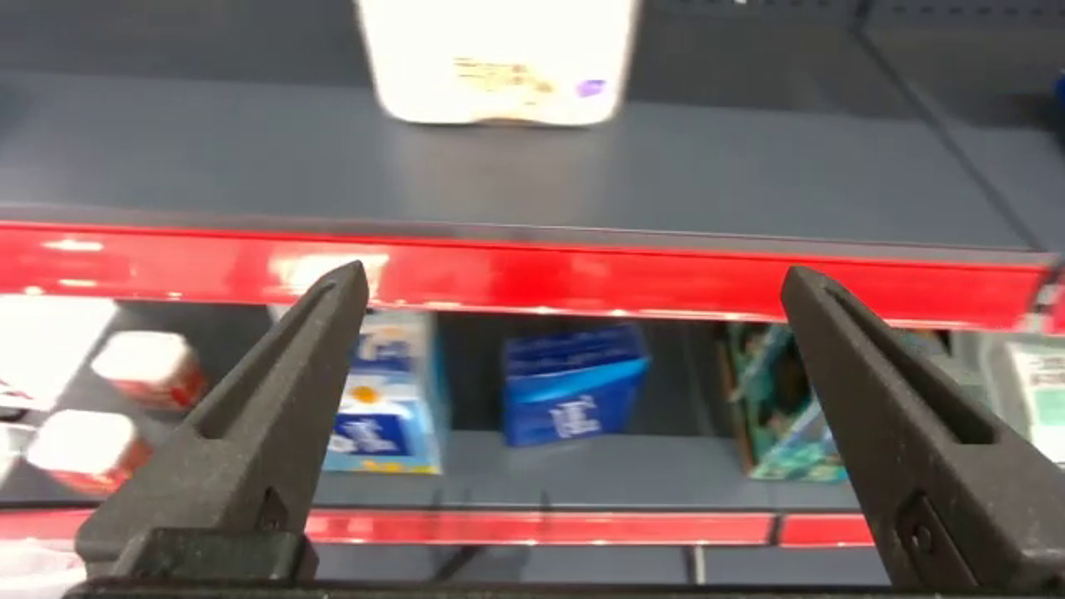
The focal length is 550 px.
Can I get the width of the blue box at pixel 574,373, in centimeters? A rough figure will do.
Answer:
14 centimeters
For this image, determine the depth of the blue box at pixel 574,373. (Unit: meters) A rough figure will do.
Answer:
0.53 meters
